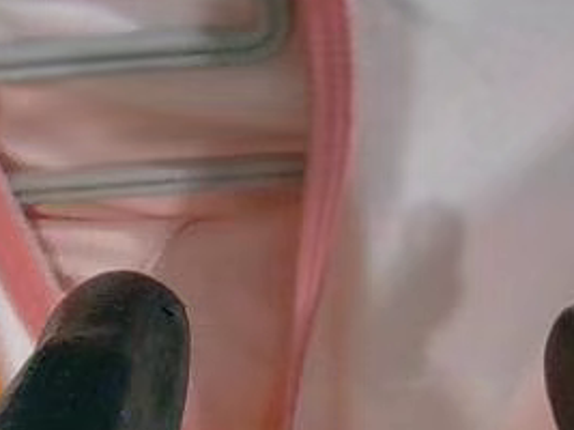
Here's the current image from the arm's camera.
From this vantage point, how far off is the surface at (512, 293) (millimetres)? 246 mm
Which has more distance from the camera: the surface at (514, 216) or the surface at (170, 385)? the surface at (514, 216)
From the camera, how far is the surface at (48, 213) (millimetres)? 239 mm
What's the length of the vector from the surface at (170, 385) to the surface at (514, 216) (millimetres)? 153 mm
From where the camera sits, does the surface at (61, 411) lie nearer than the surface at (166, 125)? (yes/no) yes
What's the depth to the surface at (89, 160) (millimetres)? 225 mm
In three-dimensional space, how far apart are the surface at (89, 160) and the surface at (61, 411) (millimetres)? 164 mm
